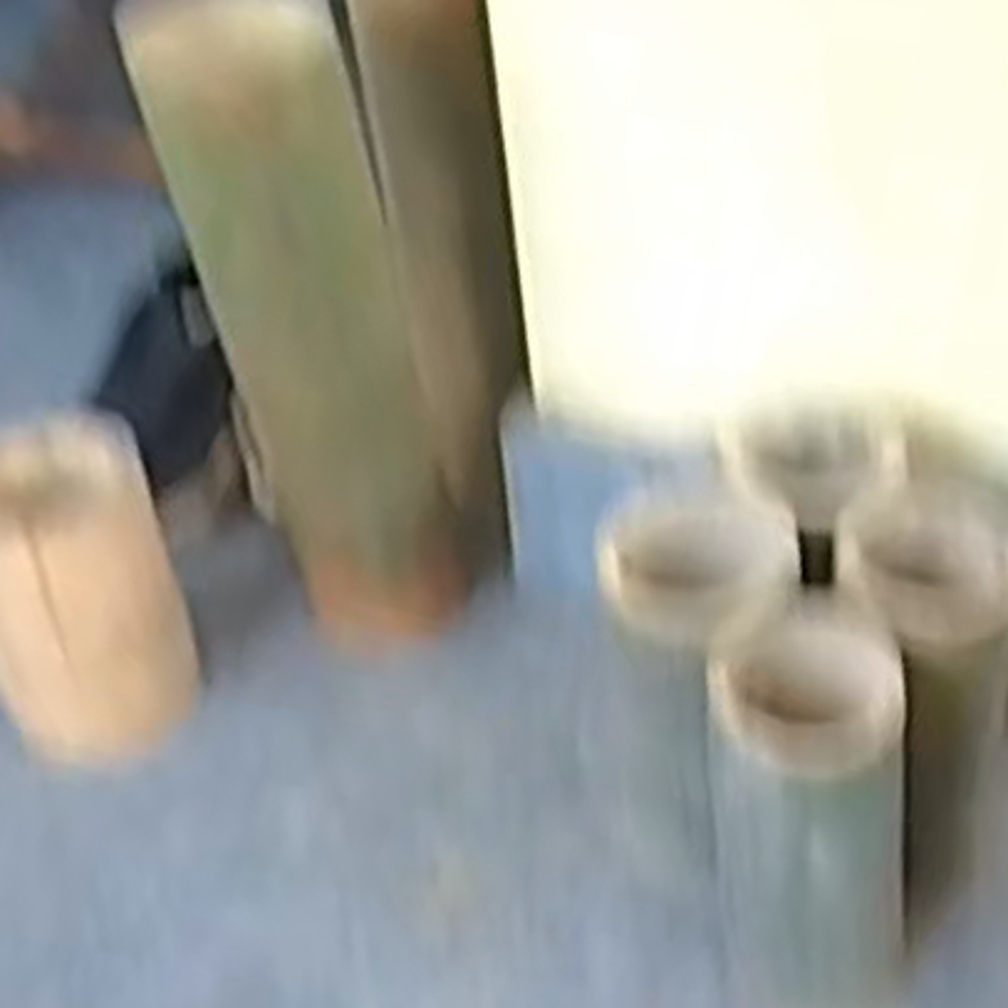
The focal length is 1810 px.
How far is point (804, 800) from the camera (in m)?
0.680
